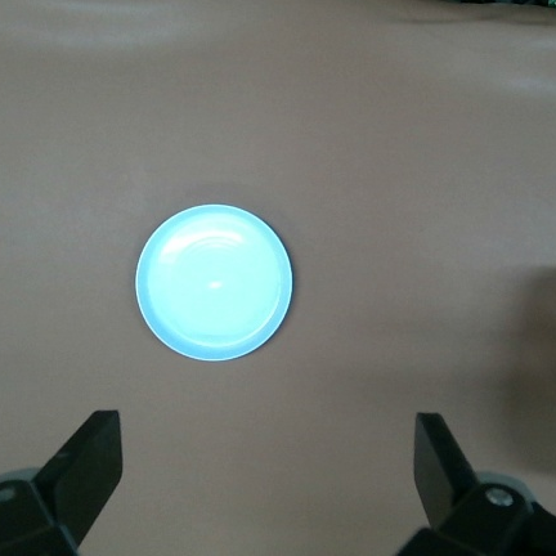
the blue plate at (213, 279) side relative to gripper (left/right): left
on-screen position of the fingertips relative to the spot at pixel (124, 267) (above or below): below
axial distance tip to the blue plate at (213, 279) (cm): 44.0
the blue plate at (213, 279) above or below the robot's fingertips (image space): above
